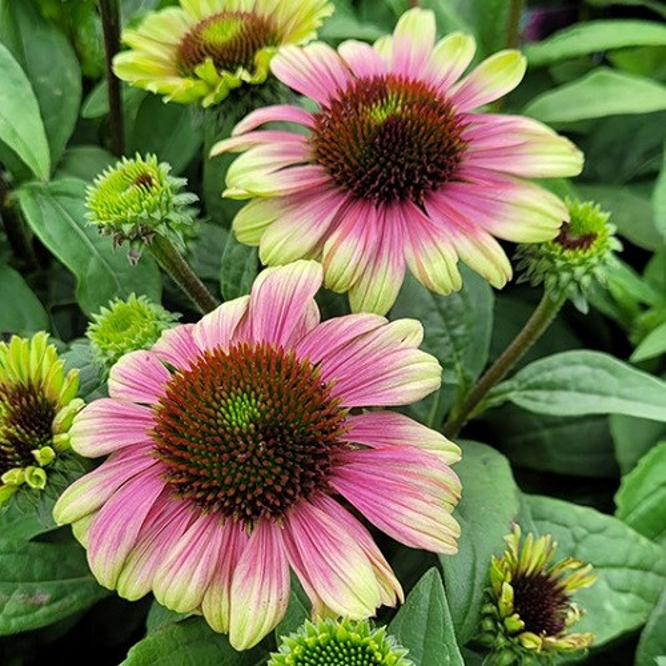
(1) What's the actual width across the pink flower head @ (263, 461), in millimetres? Digits only.
Solution: 89
(2) What's the actual width across the pink and green petal @ (259, 586), in millimetres? Digits only.
Solution: 12
(3) What's the actual width across the flower stem @ (505, 361), in millimetres? Digits only.
Solution: 4
(4) What's the actual width across the yellow-green flower head @ (533, 602), in millimetres? Digits only.
Solution: 32
(5) Which one is farther, camera-wise: the pink and green petal @ (259, 586) or the flower stem @ (505, 361)?
Solution: flower stem
